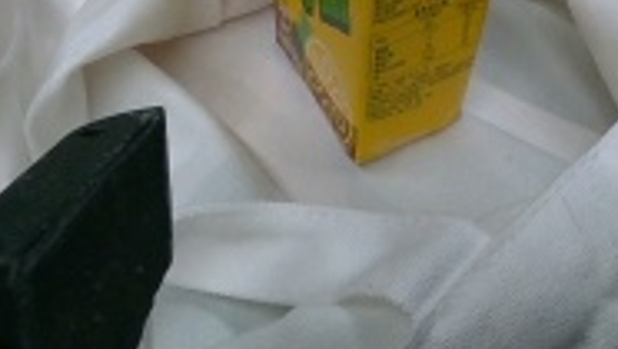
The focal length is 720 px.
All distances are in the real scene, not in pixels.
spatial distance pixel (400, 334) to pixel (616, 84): 12 centimetres
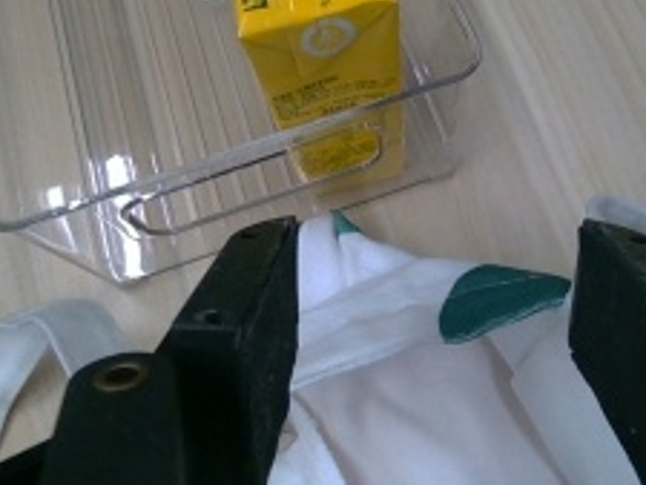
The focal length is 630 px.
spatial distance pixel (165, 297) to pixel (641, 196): 20 centimetres
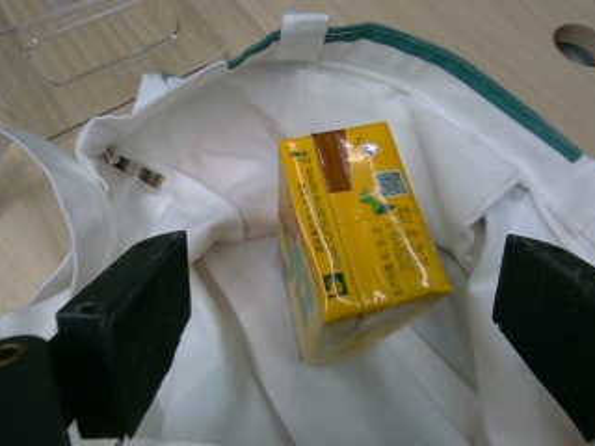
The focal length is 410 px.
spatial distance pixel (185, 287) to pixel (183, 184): 14 centimetres
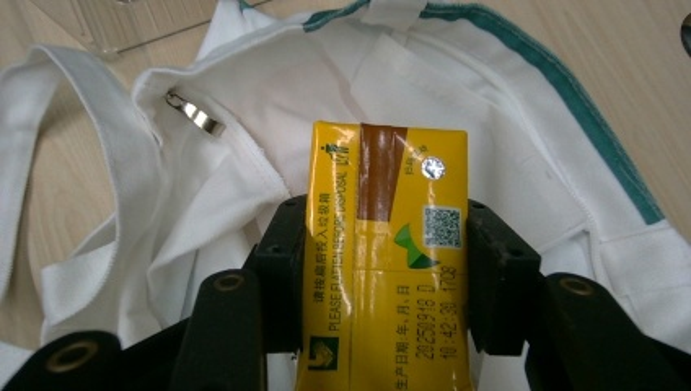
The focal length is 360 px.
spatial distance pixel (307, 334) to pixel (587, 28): 29 centimetres
